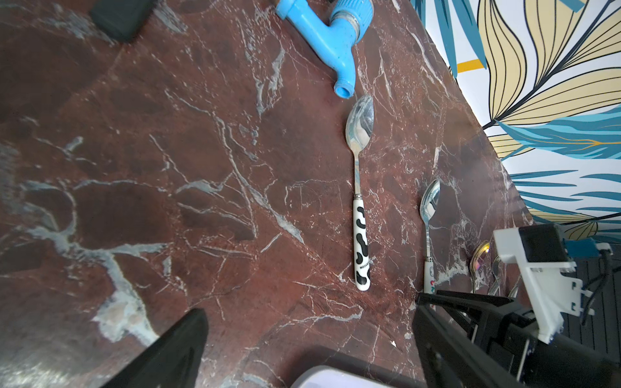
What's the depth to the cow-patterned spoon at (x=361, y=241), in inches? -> It's about 8.4 inches away.
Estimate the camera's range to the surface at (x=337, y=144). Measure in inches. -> Close to 8.7 inches.
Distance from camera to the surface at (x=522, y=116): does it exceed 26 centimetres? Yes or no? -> yes
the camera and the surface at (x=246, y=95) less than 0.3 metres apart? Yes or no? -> yes
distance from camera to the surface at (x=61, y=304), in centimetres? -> 11.0 centimetres or so.
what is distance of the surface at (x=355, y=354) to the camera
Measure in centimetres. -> Depth: 21.2 centimetres.
